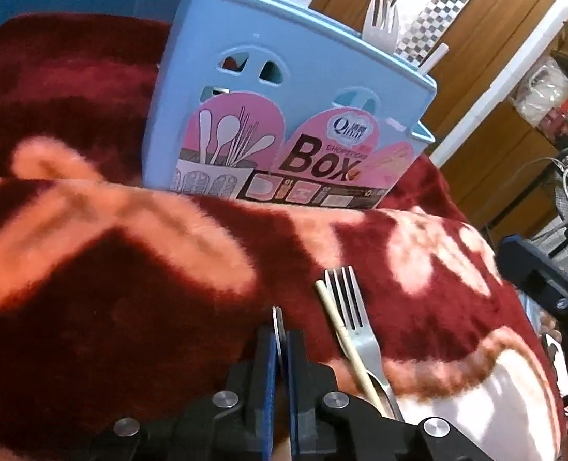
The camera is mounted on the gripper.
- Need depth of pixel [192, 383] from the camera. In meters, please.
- 0.107m.
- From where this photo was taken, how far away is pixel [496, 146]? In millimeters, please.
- 1014mm.
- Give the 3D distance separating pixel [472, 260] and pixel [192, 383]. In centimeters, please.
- 28.5cm.
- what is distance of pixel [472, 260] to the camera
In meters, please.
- 0.281m.
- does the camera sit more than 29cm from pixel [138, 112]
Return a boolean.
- False
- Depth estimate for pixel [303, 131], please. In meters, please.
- 0.162m.
